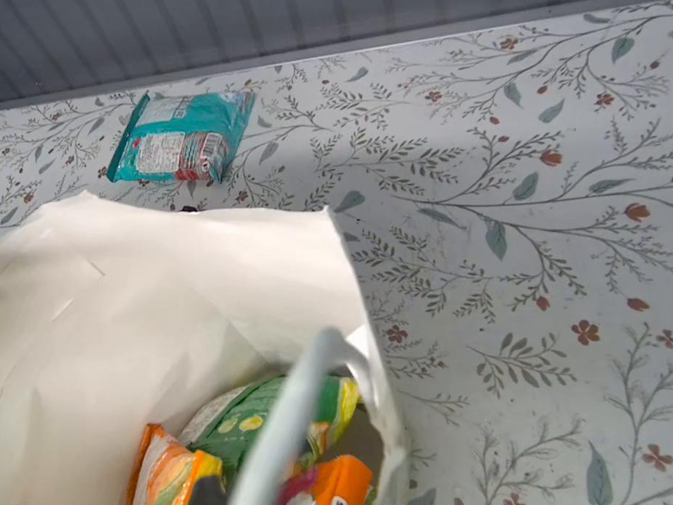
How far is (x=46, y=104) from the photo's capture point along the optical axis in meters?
0.69

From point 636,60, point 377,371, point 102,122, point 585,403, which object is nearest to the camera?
point 377,371

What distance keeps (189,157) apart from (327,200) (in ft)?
0.54

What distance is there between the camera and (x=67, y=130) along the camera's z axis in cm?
64.5

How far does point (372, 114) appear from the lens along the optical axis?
0.54m

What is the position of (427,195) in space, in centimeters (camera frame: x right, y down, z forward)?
(7.7, -5.0, 48.2)

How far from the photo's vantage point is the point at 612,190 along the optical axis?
0.46 meters

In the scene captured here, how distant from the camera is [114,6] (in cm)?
60.0

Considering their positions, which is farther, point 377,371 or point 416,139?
point 416,139

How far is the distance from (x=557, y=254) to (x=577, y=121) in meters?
0.13

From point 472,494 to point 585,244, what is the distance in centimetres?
20.0

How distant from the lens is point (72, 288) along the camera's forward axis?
212 millimetres

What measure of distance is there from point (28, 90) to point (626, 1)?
83.1cm

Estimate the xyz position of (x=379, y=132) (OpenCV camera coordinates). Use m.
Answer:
(0.039, -0.119, 0.531)

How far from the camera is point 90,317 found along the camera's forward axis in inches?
8.80

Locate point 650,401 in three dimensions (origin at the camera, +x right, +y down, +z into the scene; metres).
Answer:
(0.193, 0.088, 0.378)

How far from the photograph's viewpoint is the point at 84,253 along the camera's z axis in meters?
0.20

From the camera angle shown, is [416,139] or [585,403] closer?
[585,403]

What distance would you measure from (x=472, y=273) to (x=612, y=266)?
94mm

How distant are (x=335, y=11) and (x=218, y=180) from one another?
9.93 inches

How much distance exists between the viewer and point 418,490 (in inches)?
14.53

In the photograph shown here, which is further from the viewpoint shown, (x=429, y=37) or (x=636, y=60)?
(x=429, y=37)

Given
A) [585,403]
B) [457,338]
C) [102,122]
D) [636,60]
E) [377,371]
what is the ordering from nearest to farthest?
1. [377,371]
2. [585,403]
3. [457,338]
4. [636,60]
5. [102,122]
